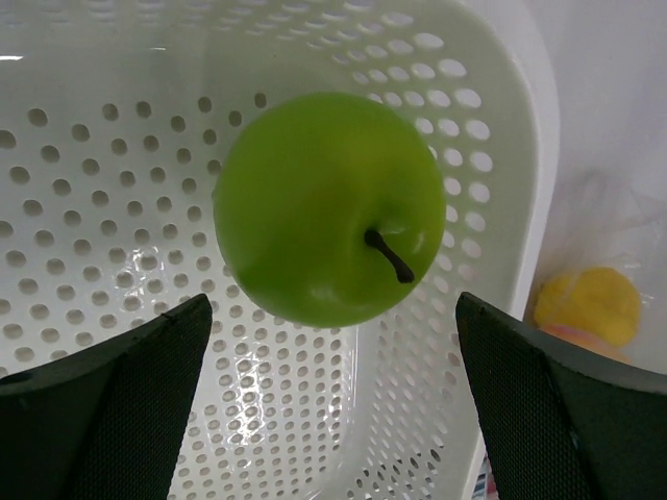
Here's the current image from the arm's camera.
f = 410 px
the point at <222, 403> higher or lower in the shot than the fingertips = lower
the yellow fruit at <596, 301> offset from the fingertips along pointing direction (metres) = 0.063
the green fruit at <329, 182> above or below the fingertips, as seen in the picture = above
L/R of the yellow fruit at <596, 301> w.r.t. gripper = right
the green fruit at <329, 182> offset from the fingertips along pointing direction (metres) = 0.006
